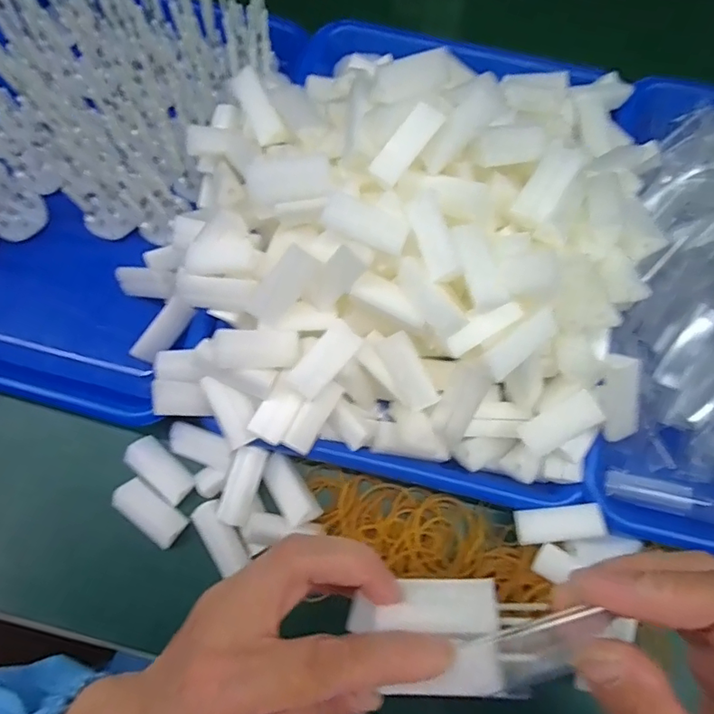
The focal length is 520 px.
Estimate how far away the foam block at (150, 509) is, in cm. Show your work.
Endpoints: (118, 487), (178, 537)
Actual size: about 4.8 cm
Apparent size = sqrt((178 - 118)^2 + (537 - 487)^2) = 78 px
Distance from the camera = focal length * actual size / apparent size = 520 * 4.8 / 78 = 32.0 cm
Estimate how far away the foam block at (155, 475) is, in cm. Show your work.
Endpoints: (131, 443), (186, 496)
Actual size: about 4.7 cm
Apparent size = sqrt((186 - 131)^2 + (496 - 443)^2) = 76 px
Distance from the camera = focal length * actual size / apparent size = 520 * 4.7 / 76 = 32.2 cm
